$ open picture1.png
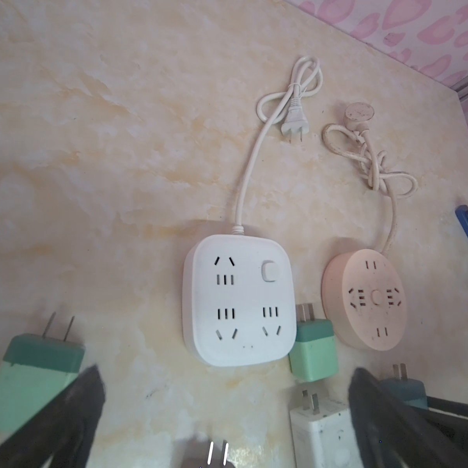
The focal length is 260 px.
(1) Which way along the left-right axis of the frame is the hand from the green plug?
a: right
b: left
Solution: b
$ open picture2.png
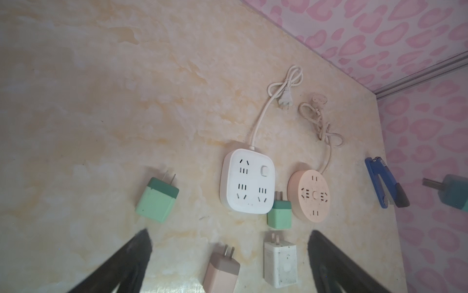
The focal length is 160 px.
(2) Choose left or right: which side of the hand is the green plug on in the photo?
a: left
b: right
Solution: a
